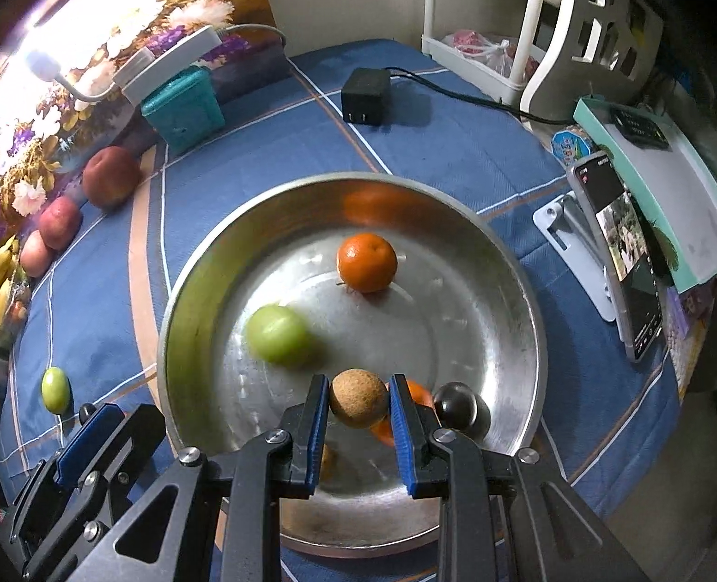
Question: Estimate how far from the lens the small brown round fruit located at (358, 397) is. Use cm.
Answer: Approximately 11.0 cm.

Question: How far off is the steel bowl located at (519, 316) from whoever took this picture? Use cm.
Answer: Approximately 14.8 cm.

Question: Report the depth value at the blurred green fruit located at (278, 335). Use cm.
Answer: Approximately 14.4 cm.

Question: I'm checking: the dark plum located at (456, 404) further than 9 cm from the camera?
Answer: Yes.

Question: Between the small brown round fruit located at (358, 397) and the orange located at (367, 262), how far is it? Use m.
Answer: Approximately 0.078 m.

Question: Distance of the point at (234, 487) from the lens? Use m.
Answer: Approximately 0.054 m.

